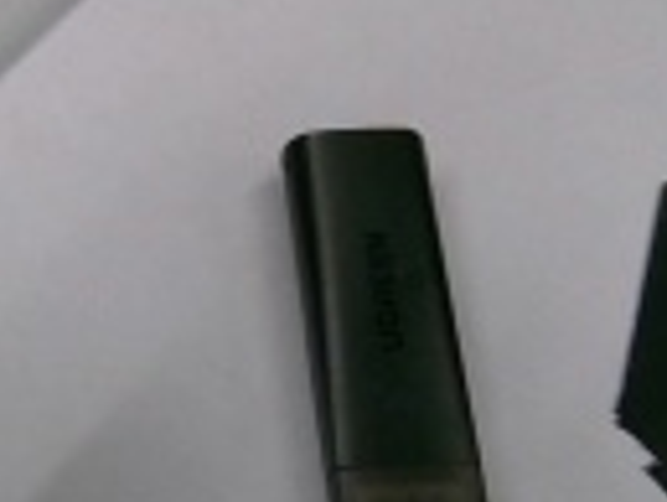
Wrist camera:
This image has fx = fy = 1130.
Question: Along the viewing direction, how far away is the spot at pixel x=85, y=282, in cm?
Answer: Roughly 14.4 centimeters.

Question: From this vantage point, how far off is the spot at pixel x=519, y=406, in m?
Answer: Somewhere near 0.143 meters.

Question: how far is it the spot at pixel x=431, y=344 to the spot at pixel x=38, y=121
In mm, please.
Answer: Best guess: 64 millimeters.

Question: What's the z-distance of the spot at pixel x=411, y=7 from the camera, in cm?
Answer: Depth: 17.6 centimeters.

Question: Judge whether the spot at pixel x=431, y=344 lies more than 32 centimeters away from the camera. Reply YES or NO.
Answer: NO

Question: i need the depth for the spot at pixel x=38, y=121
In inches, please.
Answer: Close to 6.2 inches.

